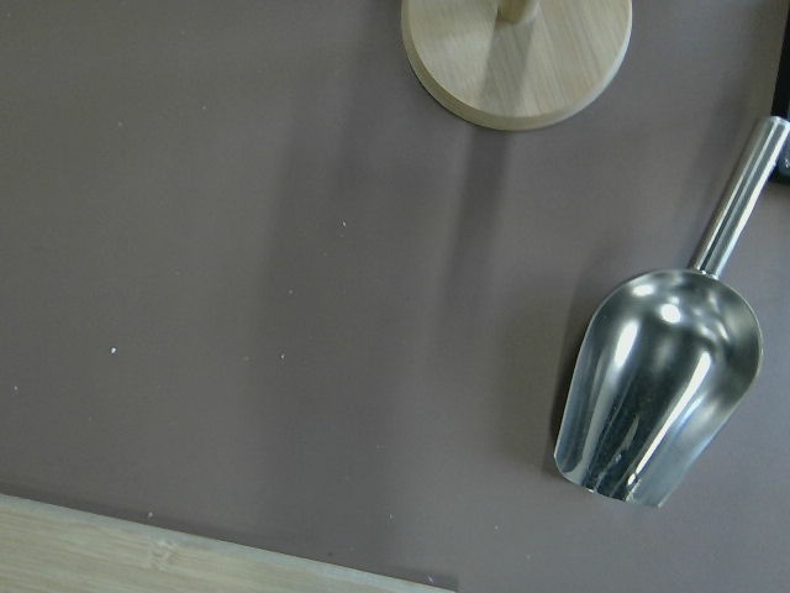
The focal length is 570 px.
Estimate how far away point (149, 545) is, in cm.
35.6
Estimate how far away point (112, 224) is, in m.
0.388
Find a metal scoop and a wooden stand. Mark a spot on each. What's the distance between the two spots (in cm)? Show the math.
Metal scoop: pixel (653, 383), depth ≈ 34.1 cm
Wooden stand: pixel (515, 56), depth ≈ 37.3 cm
Difference across the image ≈ 22.2 cm
Depth difference = 37.3 - 34.1 = 3.2 cm
Straight-line distance = sqrt(difference across the image^2 + depth difference^2) = sqrt(22.2^2 + 3.2^2) = 22.4 cm
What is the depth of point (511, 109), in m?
0.371
